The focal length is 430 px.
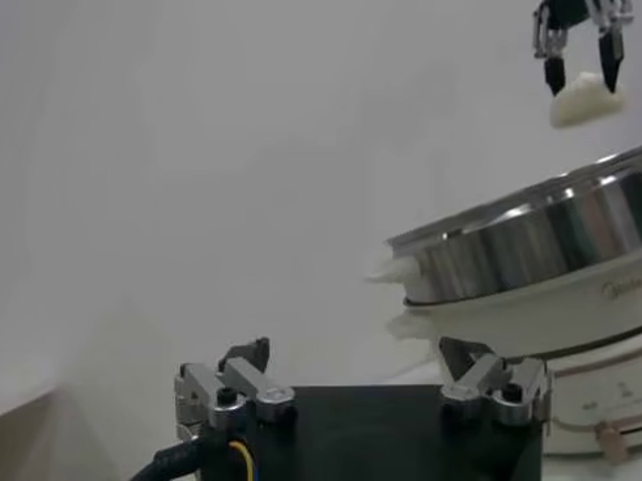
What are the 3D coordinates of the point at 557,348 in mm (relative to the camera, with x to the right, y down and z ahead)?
(186, 85, 330)

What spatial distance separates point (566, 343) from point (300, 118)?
515mm

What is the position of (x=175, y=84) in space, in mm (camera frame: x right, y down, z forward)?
(-222, -239, 665)

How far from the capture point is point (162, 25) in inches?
26.01

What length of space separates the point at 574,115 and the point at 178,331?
0.605 m

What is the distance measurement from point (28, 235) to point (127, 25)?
34.3 centimetres

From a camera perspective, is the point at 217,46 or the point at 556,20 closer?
the point at 556,20

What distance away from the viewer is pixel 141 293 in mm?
653

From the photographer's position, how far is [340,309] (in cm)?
70.6

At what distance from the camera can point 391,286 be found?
2.376 ft

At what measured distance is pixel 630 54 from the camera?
0.804 metres

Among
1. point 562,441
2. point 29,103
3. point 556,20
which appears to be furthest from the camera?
point 29,103

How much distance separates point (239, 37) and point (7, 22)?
0.325 metres

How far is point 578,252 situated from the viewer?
314 millimetres

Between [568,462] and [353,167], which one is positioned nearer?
[568,462]

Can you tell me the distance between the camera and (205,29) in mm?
673

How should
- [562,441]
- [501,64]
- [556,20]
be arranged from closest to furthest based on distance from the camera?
[562,441]
[556,20]
[501,64]

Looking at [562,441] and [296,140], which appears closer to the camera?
[562,441]

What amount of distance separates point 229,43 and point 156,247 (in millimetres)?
337

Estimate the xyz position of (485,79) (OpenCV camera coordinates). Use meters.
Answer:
(0.293, -0.286, 0.753)

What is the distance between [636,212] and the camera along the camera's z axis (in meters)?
0.314

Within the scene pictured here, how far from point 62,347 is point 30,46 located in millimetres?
437

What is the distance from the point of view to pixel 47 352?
2.071ft
